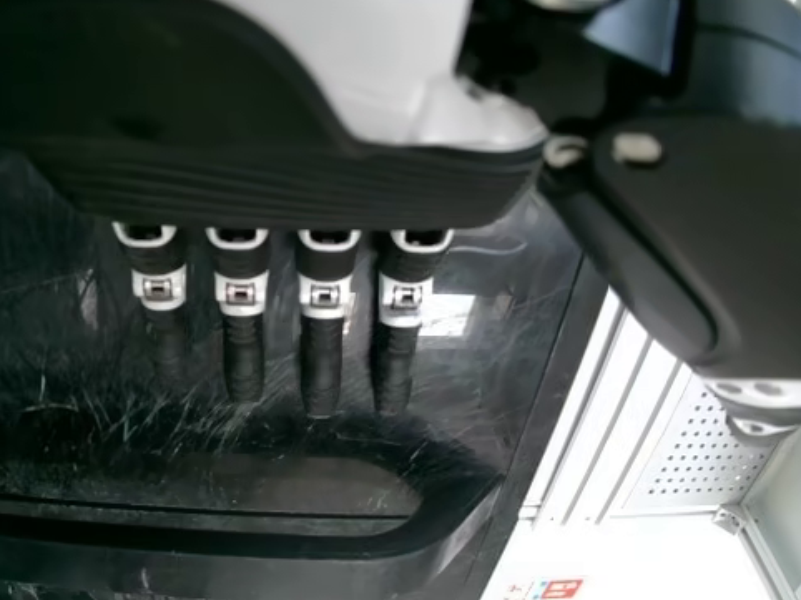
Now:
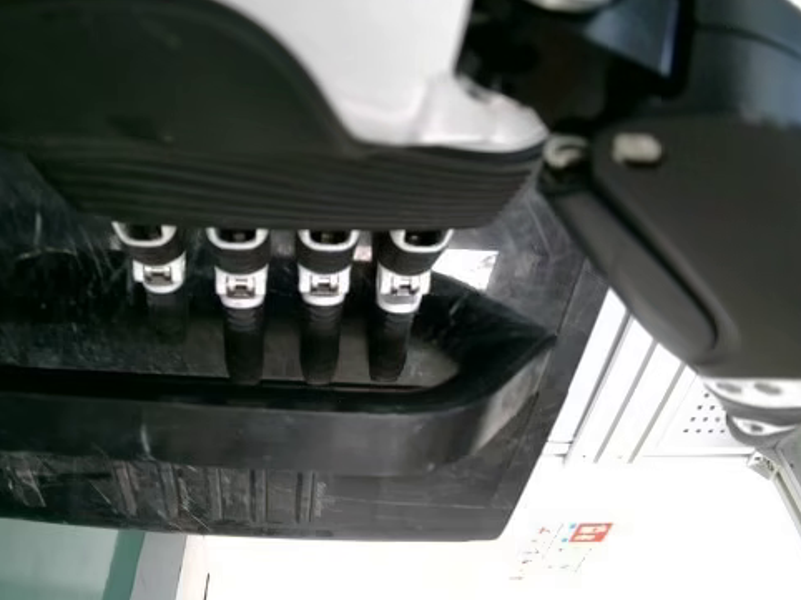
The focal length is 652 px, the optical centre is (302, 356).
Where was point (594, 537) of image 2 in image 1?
[564, 593]
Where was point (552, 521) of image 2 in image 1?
[523, 579]
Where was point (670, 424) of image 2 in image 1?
[637, 484]
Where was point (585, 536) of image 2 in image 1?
[556, 592]
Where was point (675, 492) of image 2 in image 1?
[643, 549]
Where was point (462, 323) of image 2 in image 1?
[422, 461]
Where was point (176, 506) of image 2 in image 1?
out of view
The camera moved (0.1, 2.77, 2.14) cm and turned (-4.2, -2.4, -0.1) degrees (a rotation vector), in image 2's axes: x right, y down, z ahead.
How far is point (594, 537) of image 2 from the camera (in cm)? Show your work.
In image 1: (564, 593)
Lens distortion: too large to triangulate
Estimated depth ≈ 92.9 cm
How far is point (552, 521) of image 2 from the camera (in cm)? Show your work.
In image 1: (523, 579)
Lens distortion: too large to triangulate
Estimated depth ≈ 90.1 cm
